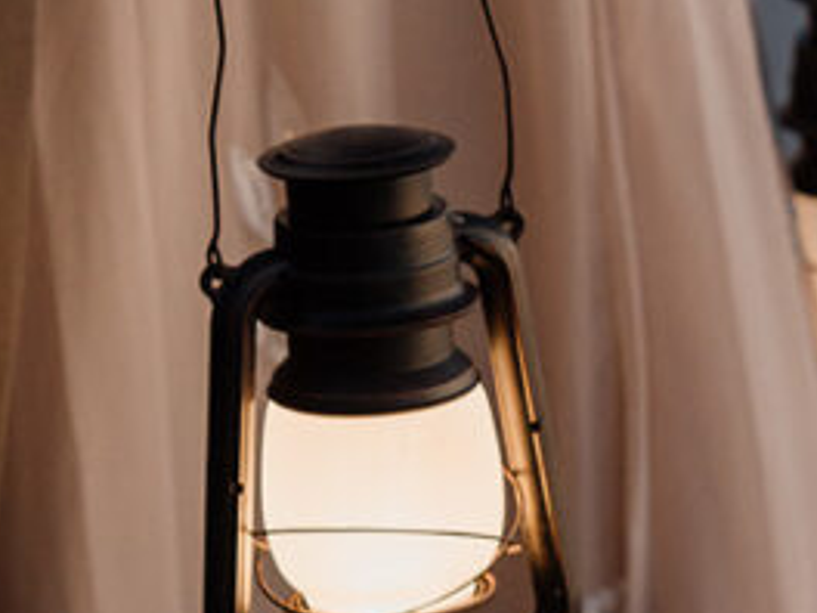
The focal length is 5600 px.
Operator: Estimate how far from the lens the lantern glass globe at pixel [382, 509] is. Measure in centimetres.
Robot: 207
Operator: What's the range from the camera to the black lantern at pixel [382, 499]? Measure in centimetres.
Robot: 206
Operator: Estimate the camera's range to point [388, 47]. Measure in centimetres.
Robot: 226
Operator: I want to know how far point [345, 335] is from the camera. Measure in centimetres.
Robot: 203
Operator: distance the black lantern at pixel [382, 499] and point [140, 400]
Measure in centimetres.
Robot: 22
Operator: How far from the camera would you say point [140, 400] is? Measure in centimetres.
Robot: 226
